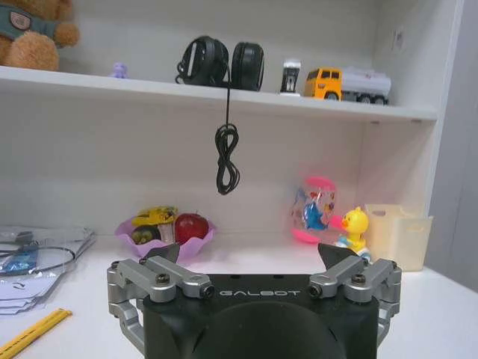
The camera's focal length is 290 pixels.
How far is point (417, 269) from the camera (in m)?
0.629
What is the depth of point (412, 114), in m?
0.608
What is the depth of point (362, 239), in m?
0.659
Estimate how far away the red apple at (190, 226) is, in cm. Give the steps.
True size ≈ 7.3 cm
Edges: (174, 231), (207, 222)
Size in the image = √((207 − 174)² + (231 − 222)²) = 34 px
Depth = focal length × true size ÷ size in the image = 290 × 7.3 ÷ 34 = 62.3 cm
